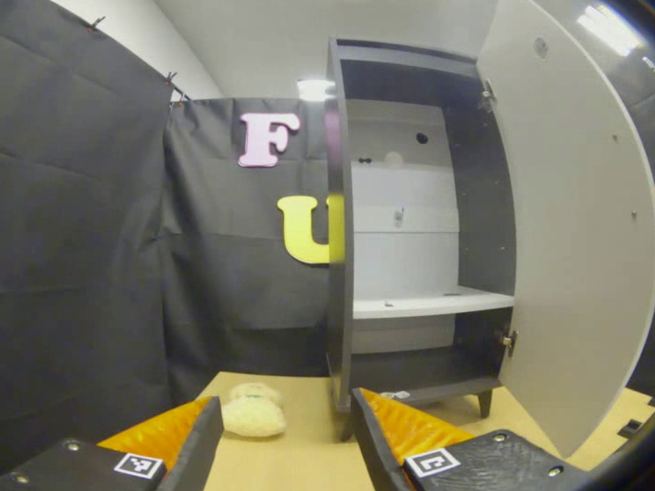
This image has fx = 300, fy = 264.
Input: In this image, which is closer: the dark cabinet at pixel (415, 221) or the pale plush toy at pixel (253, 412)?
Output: the pale plush toy
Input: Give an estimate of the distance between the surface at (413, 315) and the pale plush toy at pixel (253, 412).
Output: about 0.427 m
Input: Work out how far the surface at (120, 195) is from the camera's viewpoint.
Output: about 0.917 m
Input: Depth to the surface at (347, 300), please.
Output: about 0.542 m
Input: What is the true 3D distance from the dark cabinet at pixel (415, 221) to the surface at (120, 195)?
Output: about 1.077 m
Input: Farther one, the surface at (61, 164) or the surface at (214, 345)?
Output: the surface at (214, 345)
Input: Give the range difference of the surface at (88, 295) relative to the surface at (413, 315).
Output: about 0.161 m
